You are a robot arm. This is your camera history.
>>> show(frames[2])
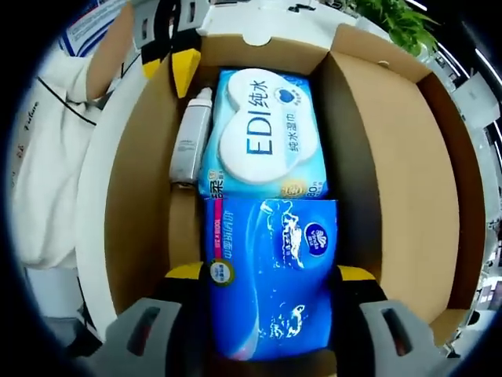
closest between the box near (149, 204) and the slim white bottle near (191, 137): the box
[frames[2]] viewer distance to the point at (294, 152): 114 mm
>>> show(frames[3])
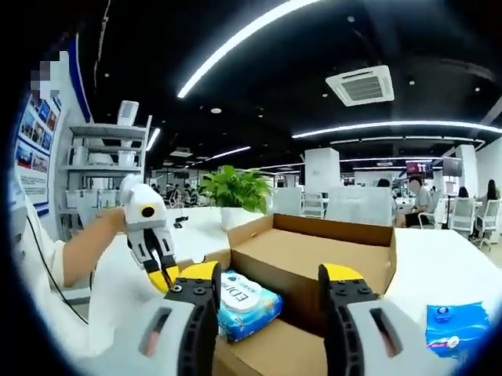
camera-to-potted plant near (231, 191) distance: 761 mm
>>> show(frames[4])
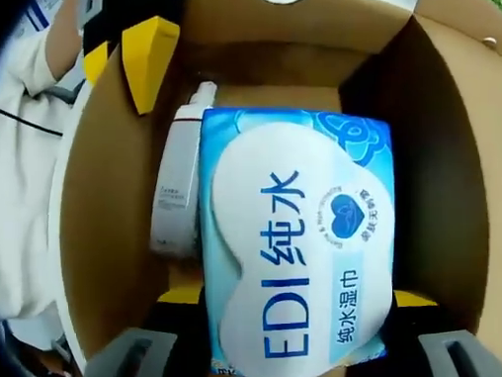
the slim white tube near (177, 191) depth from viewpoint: 107 mm
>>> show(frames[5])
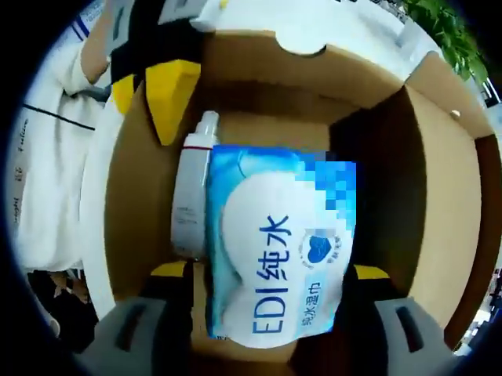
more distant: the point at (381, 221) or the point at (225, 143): the point at (225, 143)
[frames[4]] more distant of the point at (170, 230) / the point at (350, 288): the point at (170, 230)
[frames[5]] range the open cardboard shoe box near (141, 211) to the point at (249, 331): 91 mm
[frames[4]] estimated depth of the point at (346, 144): 76 mm
